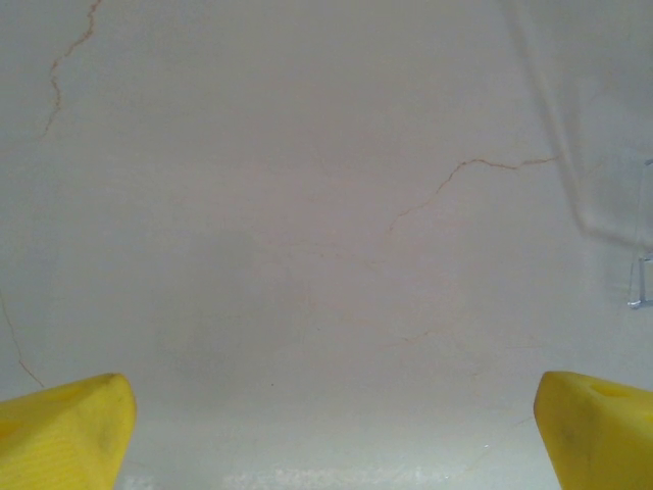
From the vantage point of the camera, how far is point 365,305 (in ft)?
0.745

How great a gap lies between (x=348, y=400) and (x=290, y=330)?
5.3 cm

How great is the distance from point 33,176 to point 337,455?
21.1cm

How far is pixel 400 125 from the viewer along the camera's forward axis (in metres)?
0.234

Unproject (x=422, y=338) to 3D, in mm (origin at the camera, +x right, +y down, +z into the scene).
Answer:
(56, 55, 236)

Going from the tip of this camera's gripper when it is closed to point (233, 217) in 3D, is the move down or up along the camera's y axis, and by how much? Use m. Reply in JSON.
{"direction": "up", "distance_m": 0.049}

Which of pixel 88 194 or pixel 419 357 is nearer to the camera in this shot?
pixel 88 194

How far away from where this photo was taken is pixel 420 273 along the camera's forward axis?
0.236 m

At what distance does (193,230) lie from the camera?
204 millimetres

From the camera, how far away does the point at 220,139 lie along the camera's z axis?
208 millimetres

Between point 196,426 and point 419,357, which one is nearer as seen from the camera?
point 196,426

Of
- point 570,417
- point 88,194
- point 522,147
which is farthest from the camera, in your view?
point 522,147

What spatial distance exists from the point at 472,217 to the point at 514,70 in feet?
0.328

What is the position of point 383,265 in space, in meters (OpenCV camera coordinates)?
(0.032, 0.012, 0.230)

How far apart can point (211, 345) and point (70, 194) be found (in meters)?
0.100

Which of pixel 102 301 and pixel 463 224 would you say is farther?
pixel 463 224

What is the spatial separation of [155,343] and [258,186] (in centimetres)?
9.5

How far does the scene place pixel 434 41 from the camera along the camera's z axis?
0.240 meters

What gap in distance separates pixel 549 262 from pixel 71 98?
0.944 ft

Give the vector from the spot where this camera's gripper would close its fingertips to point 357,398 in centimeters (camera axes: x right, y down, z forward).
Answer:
(1.6, 5.2, 13.2)

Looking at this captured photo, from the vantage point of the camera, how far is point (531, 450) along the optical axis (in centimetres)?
25.4

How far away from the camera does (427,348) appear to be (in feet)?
0.775

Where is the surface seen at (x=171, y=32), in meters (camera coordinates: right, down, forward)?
(-0.079, -0.108, 0.203)

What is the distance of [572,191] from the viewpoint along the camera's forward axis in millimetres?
264

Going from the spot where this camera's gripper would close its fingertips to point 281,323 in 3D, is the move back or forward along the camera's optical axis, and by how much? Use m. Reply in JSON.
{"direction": "forward", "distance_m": 0.122}

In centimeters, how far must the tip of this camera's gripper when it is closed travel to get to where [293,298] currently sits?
12.5

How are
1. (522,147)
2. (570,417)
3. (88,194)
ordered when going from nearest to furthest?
(570,417) → (88,194) → (522,147)
